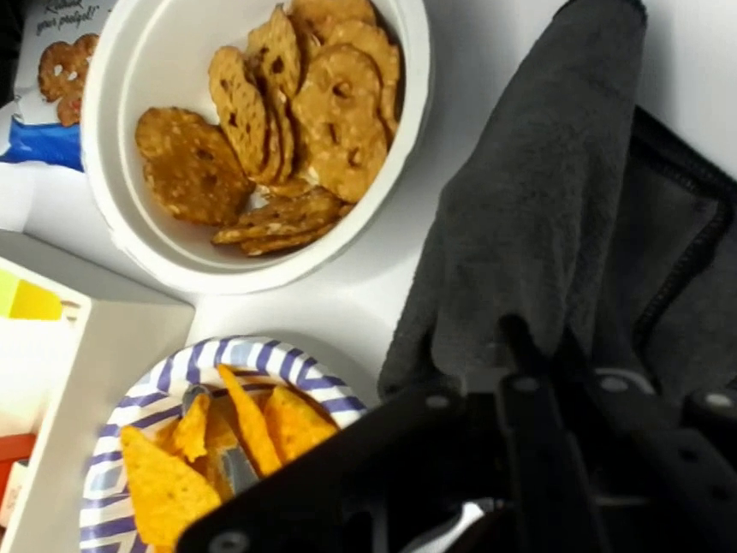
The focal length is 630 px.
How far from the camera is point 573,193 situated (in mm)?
160

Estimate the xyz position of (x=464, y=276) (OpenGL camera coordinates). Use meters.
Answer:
(0.025, 0.000, -0.163)

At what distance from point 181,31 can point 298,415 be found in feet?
0.571

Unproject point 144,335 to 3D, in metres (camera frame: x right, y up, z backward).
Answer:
(-0.099, -0.027, -0.288)

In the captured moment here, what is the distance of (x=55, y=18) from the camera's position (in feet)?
1.158

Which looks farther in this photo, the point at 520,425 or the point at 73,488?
the point at 73,488

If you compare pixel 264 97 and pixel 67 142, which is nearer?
pixel 264 97

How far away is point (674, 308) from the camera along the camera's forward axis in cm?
21.1

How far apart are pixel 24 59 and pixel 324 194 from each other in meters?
0.216

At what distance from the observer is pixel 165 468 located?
261 millimetres

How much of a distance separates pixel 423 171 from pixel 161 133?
0.378ft

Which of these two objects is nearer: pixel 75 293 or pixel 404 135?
pixel 404 135

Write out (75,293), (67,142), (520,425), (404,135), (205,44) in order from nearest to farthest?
(520,425)
(404,135)
(75,293)
(205,44)
(67,142)

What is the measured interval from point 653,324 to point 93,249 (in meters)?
0.276

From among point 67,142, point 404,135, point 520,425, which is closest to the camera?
point 520,425

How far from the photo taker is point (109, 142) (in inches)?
10.77

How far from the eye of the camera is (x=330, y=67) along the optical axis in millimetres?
247

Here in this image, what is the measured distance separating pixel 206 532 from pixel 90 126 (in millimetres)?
228

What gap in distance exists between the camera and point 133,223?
25.9 centimetres

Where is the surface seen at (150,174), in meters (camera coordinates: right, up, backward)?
(-0.087, 0.041, -0.260)

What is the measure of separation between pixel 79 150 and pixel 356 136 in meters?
0.169

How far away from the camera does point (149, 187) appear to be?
0.850 ft

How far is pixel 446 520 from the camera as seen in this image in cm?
12.1
